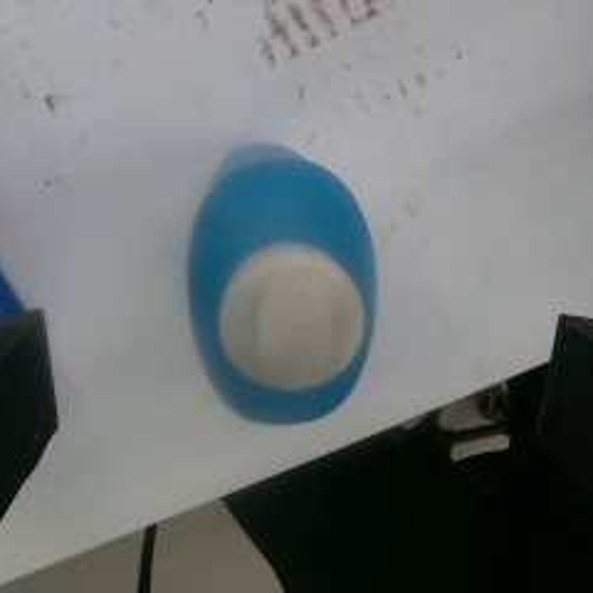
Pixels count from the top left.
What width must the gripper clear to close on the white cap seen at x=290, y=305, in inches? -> 1.2 inches
